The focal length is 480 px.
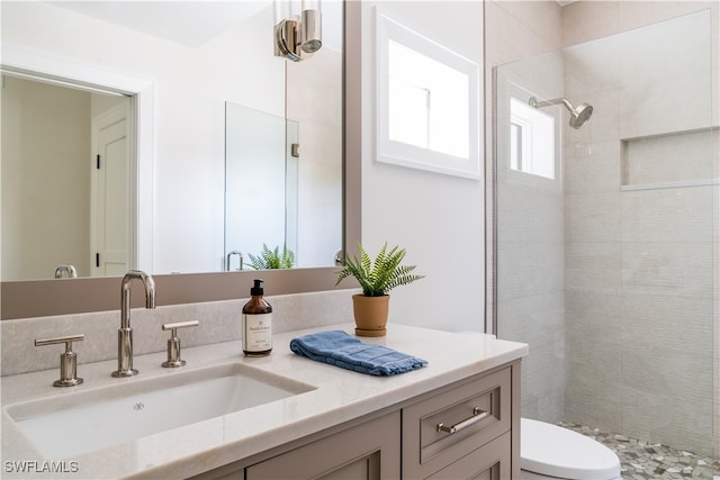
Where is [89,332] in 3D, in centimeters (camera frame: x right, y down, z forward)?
(-55, 19, 96)

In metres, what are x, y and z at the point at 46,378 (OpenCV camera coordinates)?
(-0.56, 0.25, 0.85)

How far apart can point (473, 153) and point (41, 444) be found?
1.84 m

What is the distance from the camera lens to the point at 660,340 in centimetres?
212

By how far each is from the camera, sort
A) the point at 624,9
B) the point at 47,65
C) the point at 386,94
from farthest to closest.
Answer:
the point at 624,9 → the point at 386,94 → the point at 47,65

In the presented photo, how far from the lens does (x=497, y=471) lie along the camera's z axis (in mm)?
1073

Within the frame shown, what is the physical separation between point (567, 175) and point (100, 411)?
2158mm

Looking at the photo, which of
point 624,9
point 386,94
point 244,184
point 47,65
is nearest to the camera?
point 47,65

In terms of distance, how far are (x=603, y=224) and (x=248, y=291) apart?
175cm

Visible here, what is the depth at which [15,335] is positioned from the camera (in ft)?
2.86

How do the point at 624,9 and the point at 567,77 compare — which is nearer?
the point at 567,77

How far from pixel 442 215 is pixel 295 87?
0.82 meters

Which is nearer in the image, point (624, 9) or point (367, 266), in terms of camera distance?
point (367, 266)

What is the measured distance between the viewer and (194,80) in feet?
3.78

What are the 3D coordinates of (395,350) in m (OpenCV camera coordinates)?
(0.08, 0.25, 1.08)

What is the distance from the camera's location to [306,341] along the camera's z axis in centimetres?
104

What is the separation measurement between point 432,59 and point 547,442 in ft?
4.85

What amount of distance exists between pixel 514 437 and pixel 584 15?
2740 millimetres

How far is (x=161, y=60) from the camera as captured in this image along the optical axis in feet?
3.58

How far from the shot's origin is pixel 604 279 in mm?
2244

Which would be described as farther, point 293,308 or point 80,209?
point 293,308

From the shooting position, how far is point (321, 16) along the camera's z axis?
1418mm

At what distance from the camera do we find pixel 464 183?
2.07m
